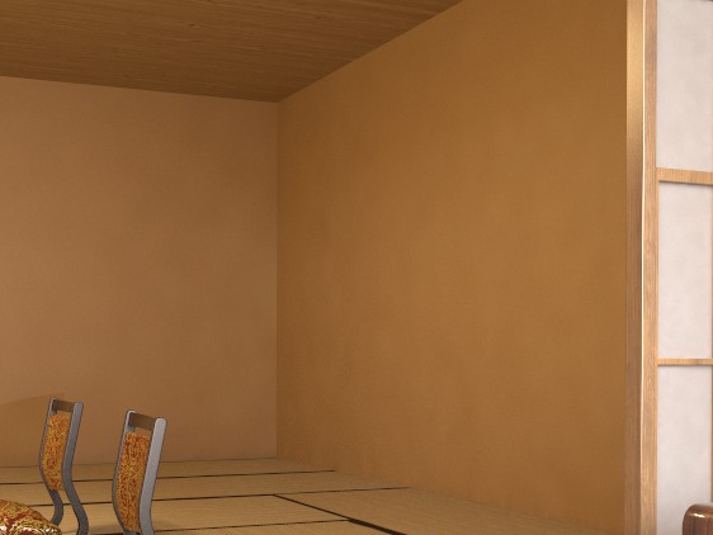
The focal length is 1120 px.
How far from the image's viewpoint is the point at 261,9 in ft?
19.4

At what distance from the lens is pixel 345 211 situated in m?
6.95

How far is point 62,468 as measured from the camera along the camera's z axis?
3.94 metres

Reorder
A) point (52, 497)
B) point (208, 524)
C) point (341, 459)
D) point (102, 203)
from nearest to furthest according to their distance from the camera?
point (52, 497) → point (208, 524) → point (341, 459) → point (102, 203)

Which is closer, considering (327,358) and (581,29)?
(581,29)

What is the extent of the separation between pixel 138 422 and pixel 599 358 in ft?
7.15

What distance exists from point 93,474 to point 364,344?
5.92ft

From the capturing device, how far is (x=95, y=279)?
7352 millimetres

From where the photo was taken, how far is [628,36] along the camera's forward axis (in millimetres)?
1849

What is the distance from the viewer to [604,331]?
185 inches

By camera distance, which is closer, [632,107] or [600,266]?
[632,107]

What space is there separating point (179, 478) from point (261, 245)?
80.6 inches

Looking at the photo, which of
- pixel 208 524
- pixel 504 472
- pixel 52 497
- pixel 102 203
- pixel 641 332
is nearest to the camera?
pixel 641 332

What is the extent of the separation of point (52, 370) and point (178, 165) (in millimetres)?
1631

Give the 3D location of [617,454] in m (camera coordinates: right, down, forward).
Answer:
(1.05, 0.76, 4.57)

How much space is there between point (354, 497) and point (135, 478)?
257 centimetres

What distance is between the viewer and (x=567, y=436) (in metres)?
4.87

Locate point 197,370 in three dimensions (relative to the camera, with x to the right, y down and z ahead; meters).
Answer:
(-1.09, 0.71, 7.61)

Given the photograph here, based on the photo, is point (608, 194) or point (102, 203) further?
point (102, 203)

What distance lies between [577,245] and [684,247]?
170 centimetres

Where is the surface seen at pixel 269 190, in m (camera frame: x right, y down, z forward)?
(-0.61, -0.53, 7.95)

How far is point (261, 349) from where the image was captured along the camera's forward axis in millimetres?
7834

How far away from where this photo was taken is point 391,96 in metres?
6.47
